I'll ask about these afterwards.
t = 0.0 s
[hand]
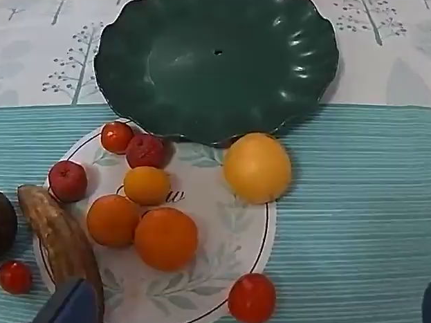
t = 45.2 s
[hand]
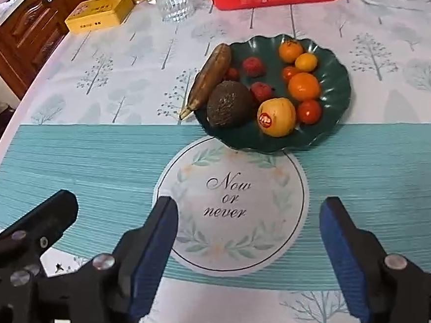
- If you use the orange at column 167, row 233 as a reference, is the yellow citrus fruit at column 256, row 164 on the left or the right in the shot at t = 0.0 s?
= right
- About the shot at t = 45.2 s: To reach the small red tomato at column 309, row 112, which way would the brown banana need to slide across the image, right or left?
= right
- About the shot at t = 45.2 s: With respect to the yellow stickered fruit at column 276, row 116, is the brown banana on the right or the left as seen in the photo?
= left
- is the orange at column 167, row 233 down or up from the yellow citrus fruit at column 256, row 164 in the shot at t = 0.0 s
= down
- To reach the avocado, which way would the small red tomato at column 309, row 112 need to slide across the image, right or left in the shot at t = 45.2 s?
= left
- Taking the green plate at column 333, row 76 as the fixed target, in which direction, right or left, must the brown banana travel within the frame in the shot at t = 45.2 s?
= right
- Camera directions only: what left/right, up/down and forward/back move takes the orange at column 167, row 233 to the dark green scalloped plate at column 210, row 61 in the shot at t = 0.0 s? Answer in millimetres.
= right by 14, then up by 151, then forward by 129
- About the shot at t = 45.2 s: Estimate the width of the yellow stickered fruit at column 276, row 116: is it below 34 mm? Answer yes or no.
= no
